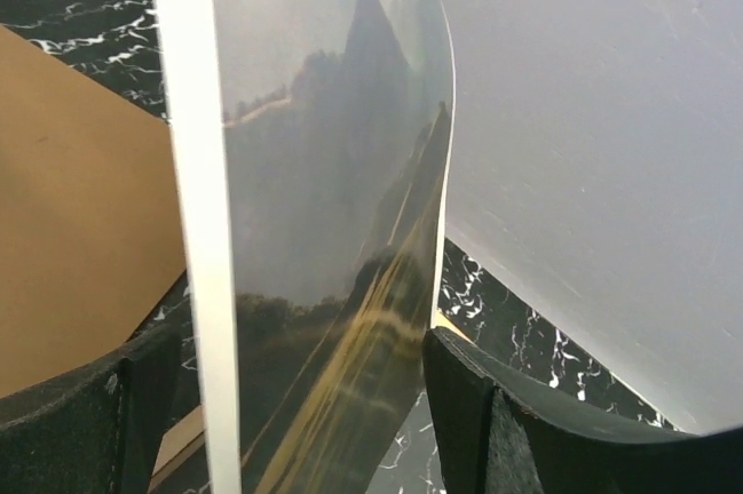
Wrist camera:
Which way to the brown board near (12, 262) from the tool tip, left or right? left
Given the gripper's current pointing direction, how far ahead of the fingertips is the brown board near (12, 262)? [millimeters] approximately 155 millimetres
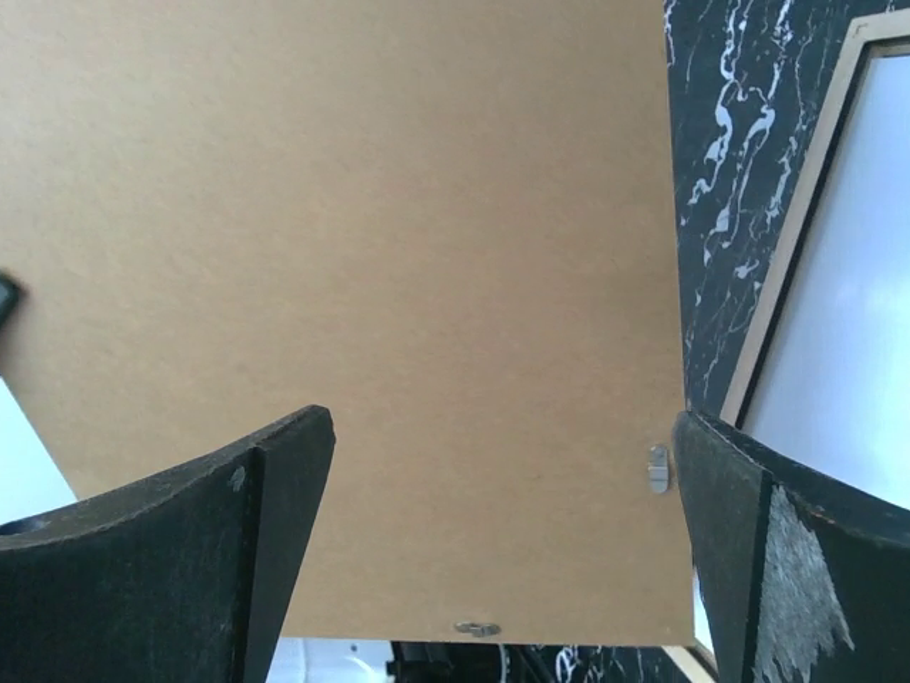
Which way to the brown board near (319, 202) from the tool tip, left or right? left
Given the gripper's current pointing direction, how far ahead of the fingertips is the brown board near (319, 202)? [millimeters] approximately 93 millimetres
